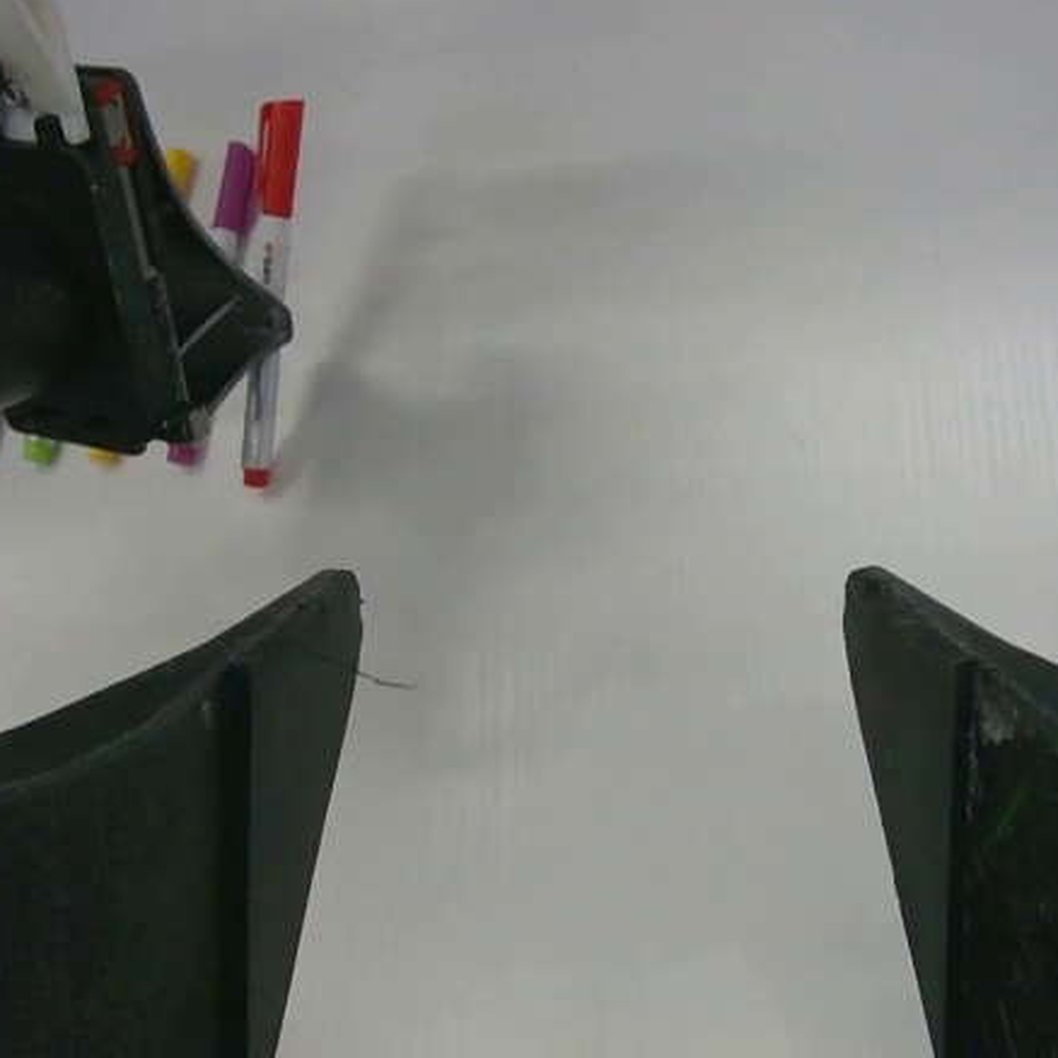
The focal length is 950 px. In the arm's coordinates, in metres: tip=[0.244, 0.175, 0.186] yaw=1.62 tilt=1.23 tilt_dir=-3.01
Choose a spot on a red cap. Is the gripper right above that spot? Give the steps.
Red cap: pixel (283, 114)
Spot straight below the gripper: (724, 705)
Offset right in the image ≈ -0.139 m
Offset up in the image ≈ 0.202 m
Image right, in the arm's axes = (cos(yaw), sin(yaw)) = (cos(1.62), sin(1.62)) = (-0.049, 0.999)
Image up, in the arm's axes = (-sin(yaw), cos(yaw)) = (-0.999, -0.049)
Move = offset right × image right + offset up × image up = -0.139 × (-0.049, 0.999) + 0.202 × (-0.999, -0.049) = (-0.195, -0.149) m
New position = tip + move = (0.244, 0.175) + (-0.195, -0.149) = (0.049, 0.026) m
Length of the move = √((-0.195)² + (-0.149)²) = 0.245 m
Lined up (within 0.02 m)? 0.245 ≥ 0.02, so no
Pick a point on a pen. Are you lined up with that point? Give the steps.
Pen: pixel (235, 194)
Spot straight below the gripper: (724, 705)
Offset right in the image ≈ -0.190 m
Offset up in the image ≈ 0.211 m
Image right, in the arm's axes = (cos(yaw), sin(yaw)) = (cos(1.62), sin(1.62)) = (-0.049, 0.999)
Image up, in the arm's axes = (-sin(yaw), cos(yaw)) = (-0.999, -0.049)
Move = offset right × image right + offset up × image up = -0.190 × (-0.049, 0.999) + 0.211 × (-0.999, -0.049) = (-0.201, -0.200) m
New position = tip + move = (0.244, 0.175) + (-0.201, -0.200) = (0.043, -0.025) m
Length of the move = √((-0.201)² + (-0.200)²) = 0.284 m
Lined up (within 0.02 m)? 0.284 ≥ 0.02, so no
